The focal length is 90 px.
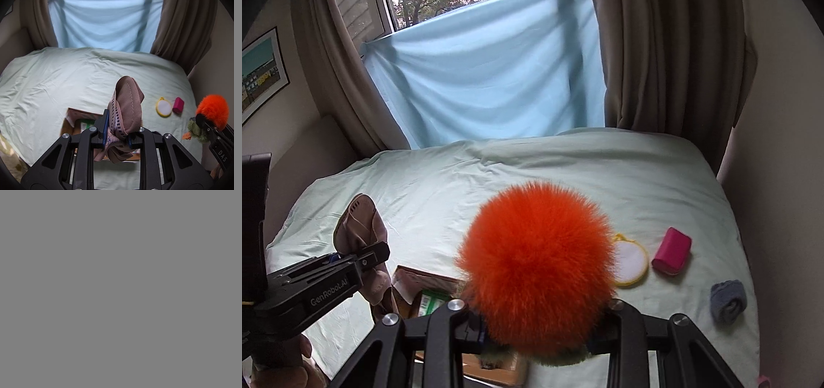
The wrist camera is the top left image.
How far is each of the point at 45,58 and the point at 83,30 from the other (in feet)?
1.681

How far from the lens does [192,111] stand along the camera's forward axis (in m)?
0.462

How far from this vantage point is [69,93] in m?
0.481

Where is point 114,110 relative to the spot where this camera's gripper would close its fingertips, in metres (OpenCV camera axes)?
(-0.002, -0.014, -0.037)

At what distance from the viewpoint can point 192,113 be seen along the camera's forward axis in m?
0.449

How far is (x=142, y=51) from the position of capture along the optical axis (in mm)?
952

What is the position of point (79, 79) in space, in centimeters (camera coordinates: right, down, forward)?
(-23.8, -7.0, 54.5)

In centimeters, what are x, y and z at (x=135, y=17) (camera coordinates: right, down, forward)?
(18.7, -71.7, 64.3)

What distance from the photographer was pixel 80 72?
0.584m

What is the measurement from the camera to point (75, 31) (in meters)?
0.800

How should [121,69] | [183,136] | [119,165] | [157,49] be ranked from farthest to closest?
[157,49]
[121,69]
[183,136]
[119,165]

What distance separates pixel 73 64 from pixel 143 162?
729 mm

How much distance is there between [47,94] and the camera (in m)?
0.451

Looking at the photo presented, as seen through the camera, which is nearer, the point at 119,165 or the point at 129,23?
the point at 119,165

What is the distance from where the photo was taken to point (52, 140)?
312 mm

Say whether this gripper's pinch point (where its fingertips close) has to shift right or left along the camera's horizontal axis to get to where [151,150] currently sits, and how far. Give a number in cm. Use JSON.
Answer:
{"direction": "right", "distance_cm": 2.6}

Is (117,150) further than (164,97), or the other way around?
(164,97)

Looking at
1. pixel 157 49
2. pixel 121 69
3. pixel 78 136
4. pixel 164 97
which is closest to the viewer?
pixel 78 136

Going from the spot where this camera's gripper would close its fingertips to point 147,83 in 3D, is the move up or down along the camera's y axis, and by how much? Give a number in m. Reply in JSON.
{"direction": "up", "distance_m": 0.081}

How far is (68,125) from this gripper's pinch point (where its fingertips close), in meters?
0.307

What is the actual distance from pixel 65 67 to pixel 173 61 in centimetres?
103.7

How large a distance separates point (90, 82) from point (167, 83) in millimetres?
541

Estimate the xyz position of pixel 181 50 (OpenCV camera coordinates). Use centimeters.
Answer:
(64.8, -40.1, 65.6)

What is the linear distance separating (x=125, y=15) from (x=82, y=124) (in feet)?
3.124

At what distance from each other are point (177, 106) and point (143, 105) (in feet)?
0.724

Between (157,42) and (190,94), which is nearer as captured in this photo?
(190,94)

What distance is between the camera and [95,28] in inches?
30.47
